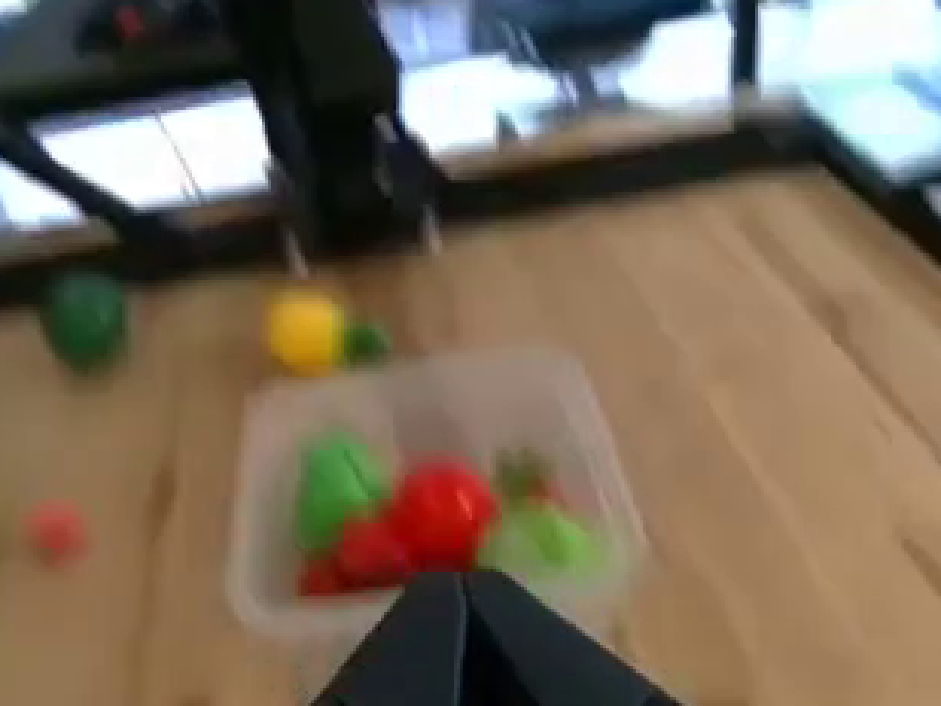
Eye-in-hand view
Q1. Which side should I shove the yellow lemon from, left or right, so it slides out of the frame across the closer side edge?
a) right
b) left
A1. a) right

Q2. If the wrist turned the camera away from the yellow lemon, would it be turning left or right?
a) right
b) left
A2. a) right

